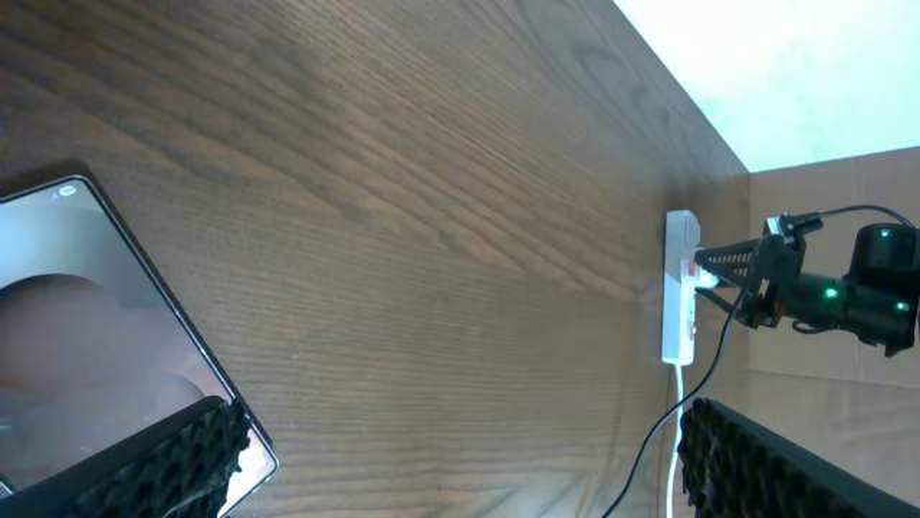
range to the phone from gripper tips - 17.1 cm
